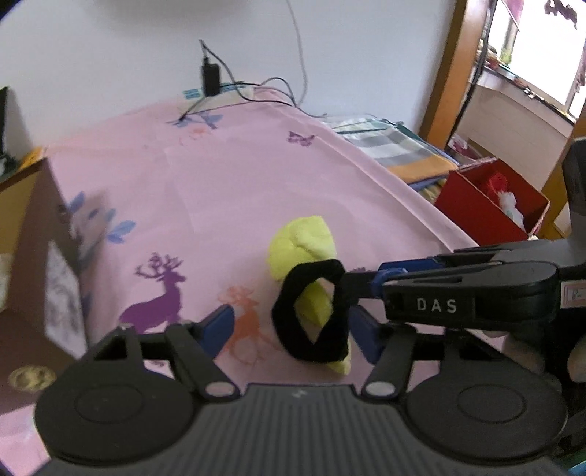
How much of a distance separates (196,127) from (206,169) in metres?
0.15

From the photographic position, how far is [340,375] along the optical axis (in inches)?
7.35

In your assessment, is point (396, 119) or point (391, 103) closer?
point (391, 103)

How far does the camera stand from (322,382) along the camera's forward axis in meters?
0.18

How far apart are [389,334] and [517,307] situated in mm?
49

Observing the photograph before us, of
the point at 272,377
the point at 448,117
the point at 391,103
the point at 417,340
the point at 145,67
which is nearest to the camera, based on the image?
the point at 417,340

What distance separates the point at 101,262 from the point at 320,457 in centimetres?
28.3

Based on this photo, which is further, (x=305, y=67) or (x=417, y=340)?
(x=305, y=67)

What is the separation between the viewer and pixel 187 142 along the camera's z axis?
0.40 metres

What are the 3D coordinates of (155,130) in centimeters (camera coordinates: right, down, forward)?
(-26.9, -20.8, 42.5)

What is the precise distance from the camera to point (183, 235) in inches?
10.40

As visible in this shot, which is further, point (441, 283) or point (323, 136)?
point (323, 136)

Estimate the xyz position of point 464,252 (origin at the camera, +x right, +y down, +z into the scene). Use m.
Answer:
(0.111, 0.007, 0.161)

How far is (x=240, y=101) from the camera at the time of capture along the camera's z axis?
0.52 m

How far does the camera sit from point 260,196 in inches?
12.49

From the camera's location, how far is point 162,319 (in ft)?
0.66

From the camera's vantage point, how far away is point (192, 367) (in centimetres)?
6.6

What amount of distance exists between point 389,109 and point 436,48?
403 mm

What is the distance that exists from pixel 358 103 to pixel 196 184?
793 mm

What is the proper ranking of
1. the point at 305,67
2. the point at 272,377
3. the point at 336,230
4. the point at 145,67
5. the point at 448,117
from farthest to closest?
the point at 448,117, the point at 305,67, the point at 145,67, the point at 336,230, the point at 272,377

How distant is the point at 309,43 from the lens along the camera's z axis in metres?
0.62

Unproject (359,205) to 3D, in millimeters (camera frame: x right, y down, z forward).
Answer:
(72, -45, 322)

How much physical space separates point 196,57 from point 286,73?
26.5 cm
